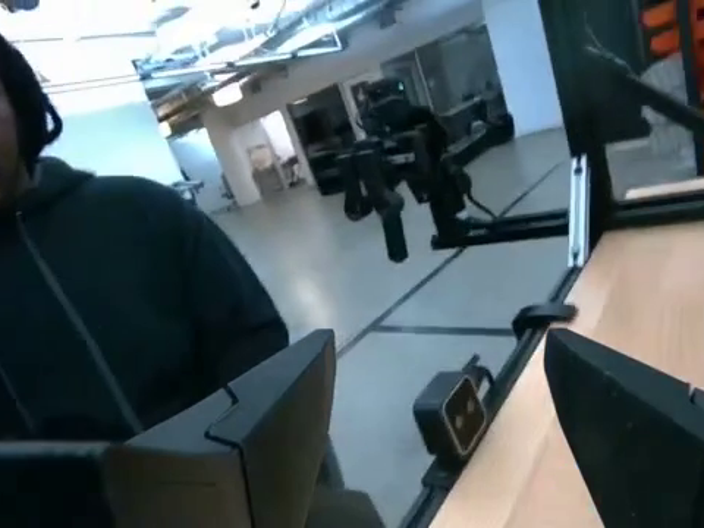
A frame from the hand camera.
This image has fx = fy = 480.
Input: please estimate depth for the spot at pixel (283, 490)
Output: Around 74mm.
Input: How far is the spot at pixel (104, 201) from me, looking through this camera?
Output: Around 550mm.
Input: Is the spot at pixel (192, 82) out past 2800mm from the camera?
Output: Yes.
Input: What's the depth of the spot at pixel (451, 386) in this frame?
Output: Around 328mm.
